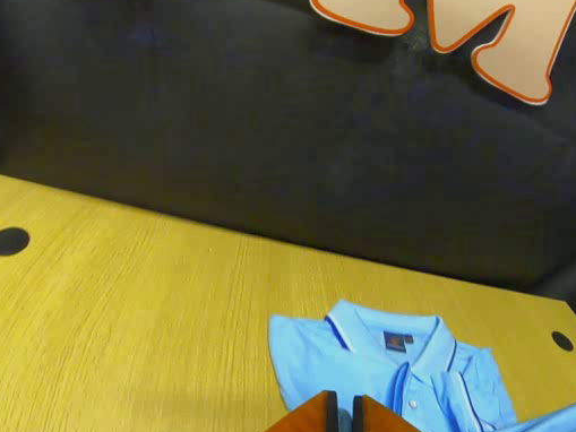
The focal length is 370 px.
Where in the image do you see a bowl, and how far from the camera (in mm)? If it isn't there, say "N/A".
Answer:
N/A
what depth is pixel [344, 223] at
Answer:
Looks like 465 millimetres.
